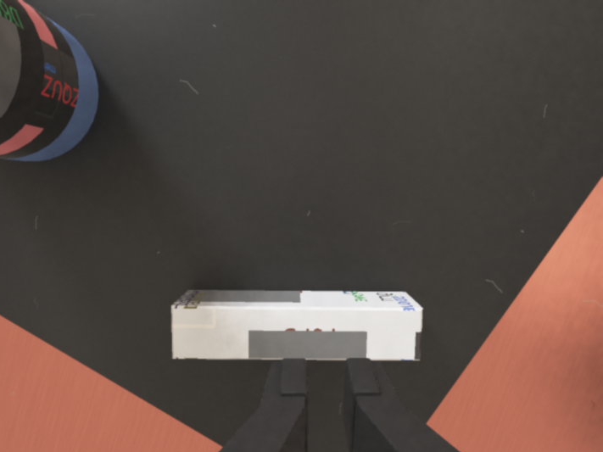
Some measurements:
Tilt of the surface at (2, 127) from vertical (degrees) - 0 degrees
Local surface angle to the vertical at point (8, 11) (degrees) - 0 degrees
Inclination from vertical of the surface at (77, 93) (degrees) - 1 degree
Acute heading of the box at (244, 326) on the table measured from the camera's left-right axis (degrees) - 1 degree
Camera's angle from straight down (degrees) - 5 degrees
